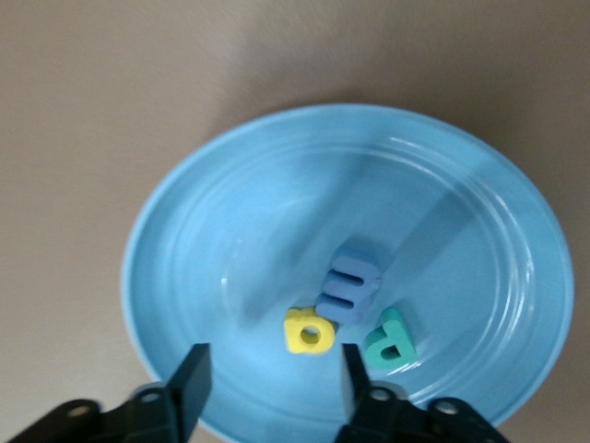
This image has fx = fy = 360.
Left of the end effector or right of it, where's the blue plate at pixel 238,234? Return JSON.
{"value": "left"}
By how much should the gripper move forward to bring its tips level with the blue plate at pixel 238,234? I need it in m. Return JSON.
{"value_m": 0.010}
